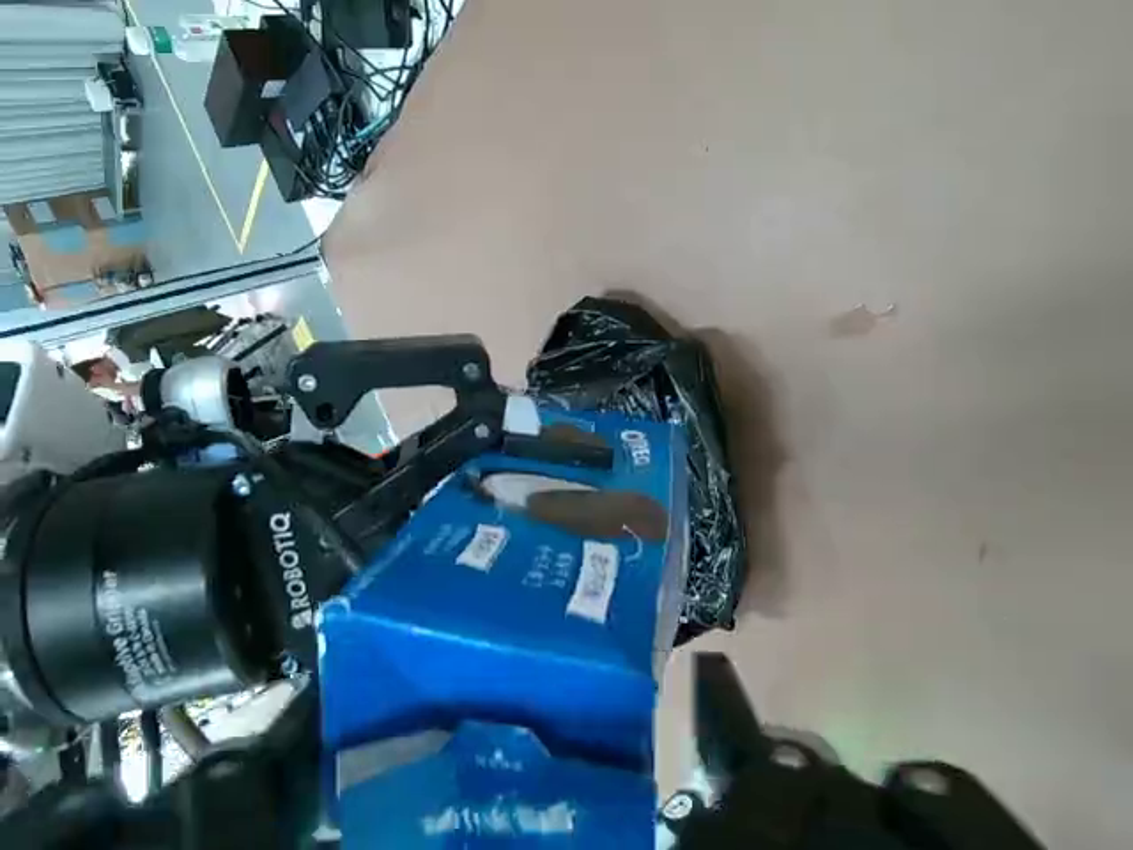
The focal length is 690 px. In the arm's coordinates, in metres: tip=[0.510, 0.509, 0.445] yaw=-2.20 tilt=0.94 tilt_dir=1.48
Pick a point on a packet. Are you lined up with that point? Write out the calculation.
Packet: pixel (512, 638)
Where the gripper would land if lowered vertically: (1126, 260)
Offset right in the image ≈ 0.031 m (as if seen from straight overhead; perspective puts the point's pixel left of the landing spot)
Offset up in the image ≈ 0.053 m (as if seen from straight overhead; perspective puts the point's pixel below the landing spot)
Image right, in the arm's axes = (cos(yaw), sin(yaw)) = (cos(-2.20), sin(-2.20)) = (-0.589, -0.808)
Image up, in the arm's axes = (-sin(yaw), cos(yaw)) = (0.808, -0.589)
Move = offset right × image right + offset up × image up = 0.031 × (-0.589, -0.808) + 0.053 × (0.808, -0.589) = (0.025, -0.056) m
New position = tip + move = (0.510, 0.509) + (0.025, -0.056) = (0.535, 0.453) m
Distance to move = √(0.025² + (-0.056)²) = 0.061 m
Lined up (within 0.02 m)? 0.061 ≥ 0.02, so no
